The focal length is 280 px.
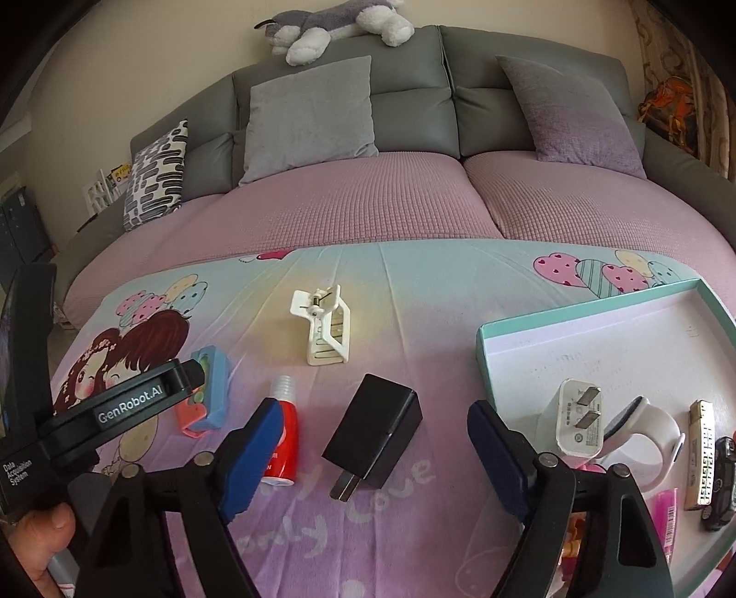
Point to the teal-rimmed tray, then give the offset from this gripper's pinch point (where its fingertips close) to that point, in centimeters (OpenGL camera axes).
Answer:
(575, 308), offset (14.1, 4.8, -3.3)

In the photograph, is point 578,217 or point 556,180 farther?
point 556,180

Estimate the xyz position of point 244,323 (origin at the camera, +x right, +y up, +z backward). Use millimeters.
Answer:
(-123, 1, -252)

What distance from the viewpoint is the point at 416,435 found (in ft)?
0.519

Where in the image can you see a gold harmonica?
(699, 456)

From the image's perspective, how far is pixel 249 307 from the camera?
0.266m

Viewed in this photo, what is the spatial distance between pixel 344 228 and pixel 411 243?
0.123m

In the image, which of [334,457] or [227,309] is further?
[227,309]

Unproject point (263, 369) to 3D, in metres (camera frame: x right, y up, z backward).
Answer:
(-0.086, -0.035, -0.211)

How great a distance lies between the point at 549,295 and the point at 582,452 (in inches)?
6.23

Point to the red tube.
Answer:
(282, 433)

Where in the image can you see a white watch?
(644, 437)

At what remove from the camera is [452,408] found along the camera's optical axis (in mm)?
166

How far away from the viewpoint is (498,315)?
208mm

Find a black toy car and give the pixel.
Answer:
(720, 483)

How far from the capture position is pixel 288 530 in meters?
0.127

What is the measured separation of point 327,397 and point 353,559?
0.354ft

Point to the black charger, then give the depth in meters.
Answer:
(375,430), 0.129 meters

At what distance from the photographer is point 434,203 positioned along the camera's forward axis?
395mm

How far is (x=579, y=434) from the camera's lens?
97 millimetres

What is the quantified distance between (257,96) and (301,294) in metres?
0.882

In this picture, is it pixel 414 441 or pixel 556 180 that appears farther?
pixel 556 180

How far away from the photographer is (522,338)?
0.175 metres
